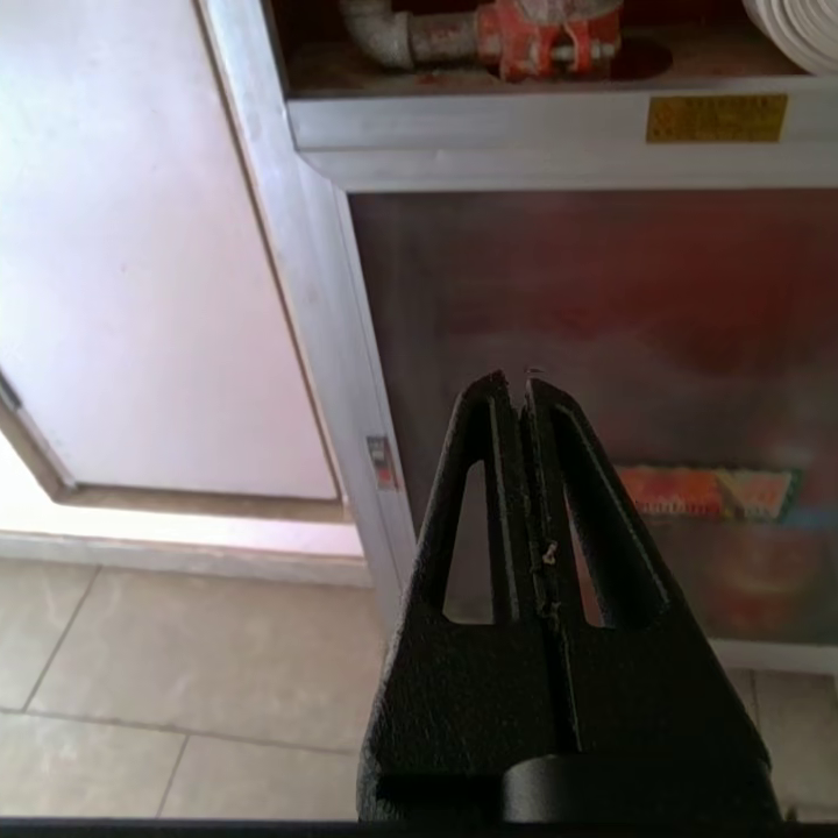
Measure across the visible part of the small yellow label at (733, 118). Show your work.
Physical span ~ 9.1 cm
Opposite edges: (648, 118), (783, 118)
Span in the image = 783 - 648 = 135 px
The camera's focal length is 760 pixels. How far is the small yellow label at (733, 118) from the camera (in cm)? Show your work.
Depth = focal length * physical span / span in the image = 760 * 9.1 / 135 = 51.2 cm
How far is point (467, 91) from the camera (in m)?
0.540
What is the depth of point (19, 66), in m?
0.796
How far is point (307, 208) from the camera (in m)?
0.618
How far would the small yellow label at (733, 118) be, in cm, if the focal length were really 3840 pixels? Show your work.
Depth = focal length * physical span / span in the image = 3840 * 9.1 / 135 = 258.8 cm
